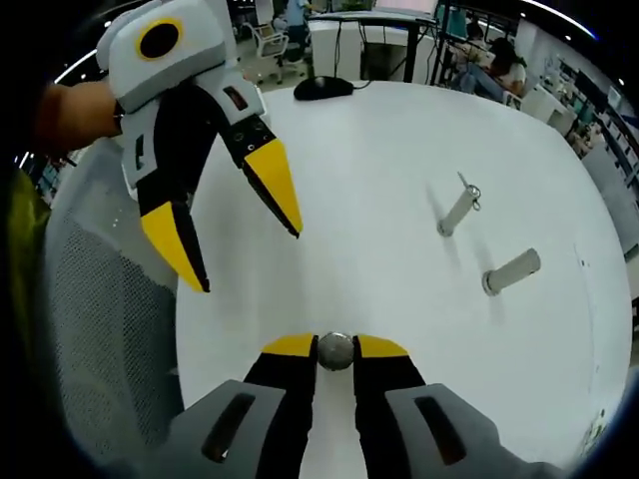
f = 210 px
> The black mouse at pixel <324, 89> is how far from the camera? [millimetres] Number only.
301
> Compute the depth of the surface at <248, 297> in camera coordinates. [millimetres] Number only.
170
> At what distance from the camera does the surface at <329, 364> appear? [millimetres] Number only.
97
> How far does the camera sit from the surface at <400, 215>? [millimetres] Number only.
199
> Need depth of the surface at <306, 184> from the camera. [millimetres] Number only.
222
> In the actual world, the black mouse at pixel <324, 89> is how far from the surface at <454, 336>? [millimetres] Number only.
401
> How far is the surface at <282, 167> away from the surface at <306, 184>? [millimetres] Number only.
129
